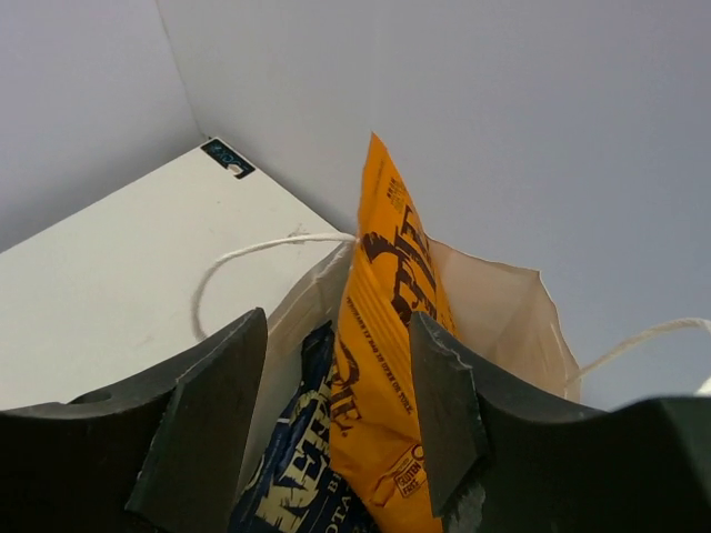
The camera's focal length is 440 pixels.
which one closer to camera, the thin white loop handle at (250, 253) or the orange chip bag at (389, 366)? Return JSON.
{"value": "orange chip bag"}

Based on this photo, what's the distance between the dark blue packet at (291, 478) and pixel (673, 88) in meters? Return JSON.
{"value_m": 0.322}

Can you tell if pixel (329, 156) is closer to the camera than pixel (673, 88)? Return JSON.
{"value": false}

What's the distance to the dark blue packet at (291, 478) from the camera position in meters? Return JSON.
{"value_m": 0.269}

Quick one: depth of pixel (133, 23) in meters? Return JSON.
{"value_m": 0.584}

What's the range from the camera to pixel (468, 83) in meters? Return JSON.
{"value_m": 0.340}

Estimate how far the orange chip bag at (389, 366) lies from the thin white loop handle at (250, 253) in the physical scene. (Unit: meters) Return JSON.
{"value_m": 0.456}

